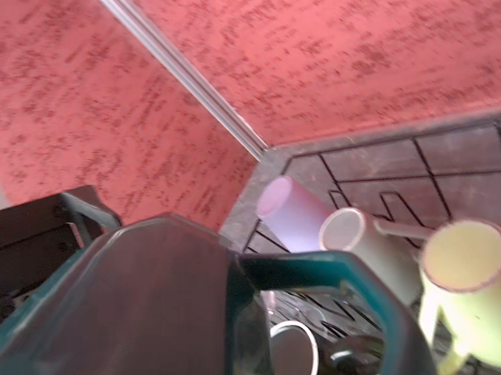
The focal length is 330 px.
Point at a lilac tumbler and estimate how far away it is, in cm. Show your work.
Position in the image: (293, 212)
Edge pixels: (278, 238), (311, 193)
Size in the image = √((311 - 278)² + (238 - 193)²) = 56 px
Physical size ≈ 6.4 cm
Distance from the camera = focal length × physical size / size in the image = 330 × 6.4 / 56 = 37.7 cm
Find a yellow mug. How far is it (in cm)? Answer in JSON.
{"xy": [486, 284], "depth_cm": 21.4}
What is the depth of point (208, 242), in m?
0.102
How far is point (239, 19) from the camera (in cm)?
57.4
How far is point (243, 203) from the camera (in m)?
0.806
